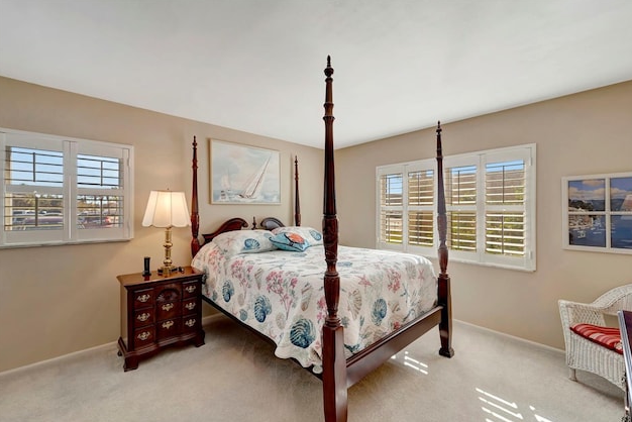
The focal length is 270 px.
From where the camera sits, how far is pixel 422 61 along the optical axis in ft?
6.40

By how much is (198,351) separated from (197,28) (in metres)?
2.68

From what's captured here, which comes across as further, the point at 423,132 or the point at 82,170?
the point at 423,132

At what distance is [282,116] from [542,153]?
272 centimetres

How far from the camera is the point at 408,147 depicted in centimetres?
374

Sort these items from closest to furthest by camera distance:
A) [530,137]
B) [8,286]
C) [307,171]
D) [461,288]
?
1. [8,286]
2. [530,137]
3. [461,288]
4. [307,171]

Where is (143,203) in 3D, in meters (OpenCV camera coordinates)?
(-1.85, -0.08, 2.90)

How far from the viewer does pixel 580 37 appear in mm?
1689

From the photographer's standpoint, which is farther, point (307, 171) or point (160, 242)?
point (307, 171)

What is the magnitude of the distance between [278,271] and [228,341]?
1300 millimetres

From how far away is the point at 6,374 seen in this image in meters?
2.21

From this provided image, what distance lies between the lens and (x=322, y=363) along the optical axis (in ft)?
5.10

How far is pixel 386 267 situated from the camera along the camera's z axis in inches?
84.7

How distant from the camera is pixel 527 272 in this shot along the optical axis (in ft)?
8.96

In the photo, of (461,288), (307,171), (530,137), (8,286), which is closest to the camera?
(8,286)

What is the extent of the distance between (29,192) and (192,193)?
131 centimetres

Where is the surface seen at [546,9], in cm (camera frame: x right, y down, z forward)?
(126, -110, 146)

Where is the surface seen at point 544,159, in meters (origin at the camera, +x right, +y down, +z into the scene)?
(2.25, -0.51, 2.63)

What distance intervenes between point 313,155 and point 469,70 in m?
2.79

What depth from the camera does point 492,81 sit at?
226 centimetres

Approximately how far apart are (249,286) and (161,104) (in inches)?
82.3

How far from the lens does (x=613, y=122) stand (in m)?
2.28

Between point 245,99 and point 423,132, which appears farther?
point 423,132
